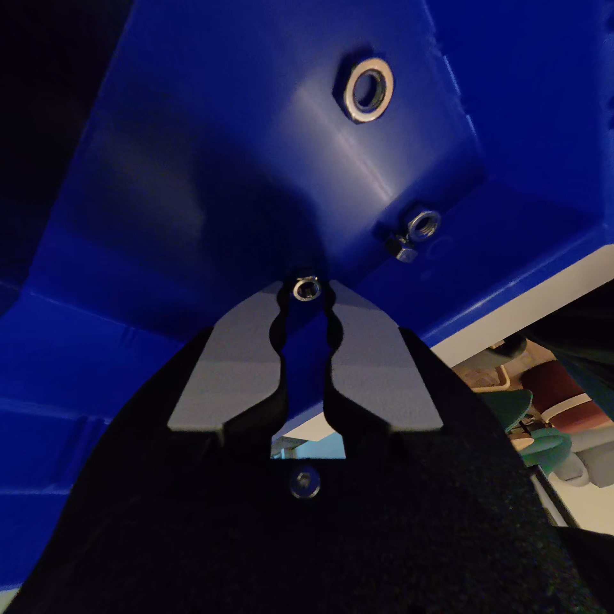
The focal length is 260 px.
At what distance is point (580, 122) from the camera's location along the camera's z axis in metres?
0.068

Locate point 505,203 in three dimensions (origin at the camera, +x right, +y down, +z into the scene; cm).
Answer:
(8.4, -4.4, 10.9)

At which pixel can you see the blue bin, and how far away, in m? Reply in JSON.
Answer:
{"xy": [199, 133], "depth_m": 0.089}

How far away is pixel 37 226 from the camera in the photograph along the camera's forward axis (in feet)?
0.330

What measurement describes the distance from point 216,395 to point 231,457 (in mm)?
17

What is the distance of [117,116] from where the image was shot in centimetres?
8.2

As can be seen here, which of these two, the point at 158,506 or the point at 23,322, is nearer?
the point at 158,506

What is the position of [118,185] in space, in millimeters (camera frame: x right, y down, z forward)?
(-70, -45, 96)

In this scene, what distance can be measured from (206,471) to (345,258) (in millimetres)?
111

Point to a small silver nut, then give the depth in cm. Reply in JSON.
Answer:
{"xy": [306, 288], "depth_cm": 14.2}

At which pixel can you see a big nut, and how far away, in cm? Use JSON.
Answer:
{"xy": [365, 89], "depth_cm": 8.7}

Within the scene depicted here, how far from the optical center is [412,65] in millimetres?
85

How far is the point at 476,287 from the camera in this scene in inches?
4.20

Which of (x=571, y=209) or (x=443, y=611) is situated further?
(x=571, y=209)

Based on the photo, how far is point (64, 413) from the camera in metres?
0.107

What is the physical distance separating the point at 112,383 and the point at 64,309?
0.143 feet

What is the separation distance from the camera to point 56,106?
0.078 meters

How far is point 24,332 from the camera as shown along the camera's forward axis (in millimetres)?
111

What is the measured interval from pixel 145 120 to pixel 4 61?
0.033 metres

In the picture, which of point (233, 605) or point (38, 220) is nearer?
point (233, 605)
